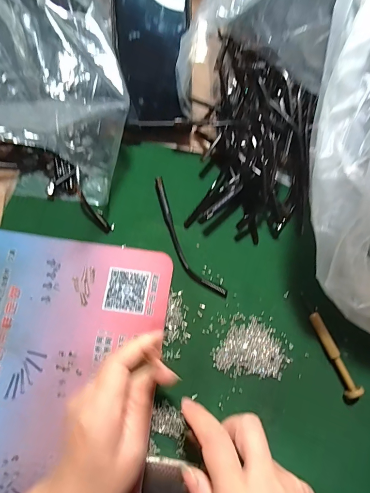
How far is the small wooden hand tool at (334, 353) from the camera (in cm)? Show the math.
Opposite edges: (313, 312), (357, 400)
True size parallel to the image plane ~ 8.8 cm
Apparent size = sqrt((357 - 313)**2 + (400 - 312)**2) = 98 px
Focal length ~ 330 px
Depth = focal length * true size / apparent size = 330 * 8.8 / 98 = 29.6 cm
